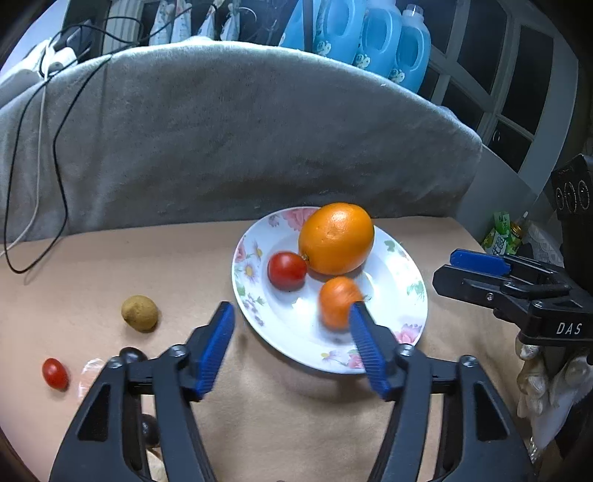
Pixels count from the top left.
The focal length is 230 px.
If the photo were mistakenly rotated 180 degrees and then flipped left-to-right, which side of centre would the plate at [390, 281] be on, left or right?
right
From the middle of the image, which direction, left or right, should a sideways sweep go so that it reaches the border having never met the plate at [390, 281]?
left
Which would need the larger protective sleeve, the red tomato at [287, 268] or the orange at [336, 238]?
the orange
